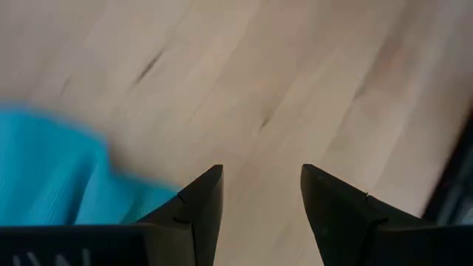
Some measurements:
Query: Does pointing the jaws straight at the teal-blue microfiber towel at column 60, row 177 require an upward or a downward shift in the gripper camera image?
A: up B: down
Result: B
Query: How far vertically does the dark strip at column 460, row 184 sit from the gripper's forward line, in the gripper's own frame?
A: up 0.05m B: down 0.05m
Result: B
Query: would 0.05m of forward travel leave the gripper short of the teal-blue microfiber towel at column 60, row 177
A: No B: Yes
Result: A
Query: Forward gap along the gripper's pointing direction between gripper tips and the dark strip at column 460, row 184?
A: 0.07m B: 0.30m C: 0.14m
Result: A
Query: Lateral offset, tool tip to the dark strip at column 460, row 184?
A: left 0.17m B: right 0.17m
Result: B
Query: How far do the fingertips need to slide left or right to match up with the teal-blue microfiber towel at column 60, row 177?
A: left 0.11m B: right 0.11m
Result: A
